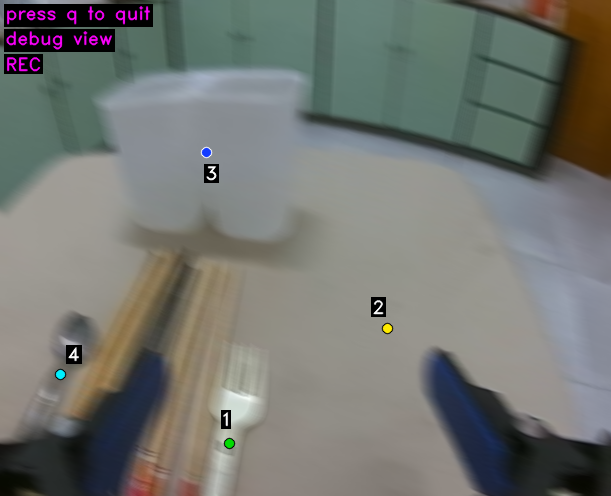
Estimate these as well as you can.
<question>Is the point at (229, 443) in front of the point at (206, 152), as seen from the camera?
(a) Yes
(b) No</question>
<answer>(a) Yes</answer>
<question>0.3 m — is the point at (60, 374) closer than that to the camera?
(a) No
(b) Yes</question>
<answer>(b) Yes</answer>
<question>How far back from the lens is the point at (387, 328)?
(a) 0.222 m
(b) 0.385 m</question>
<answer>(a) 0.222 m</answer>
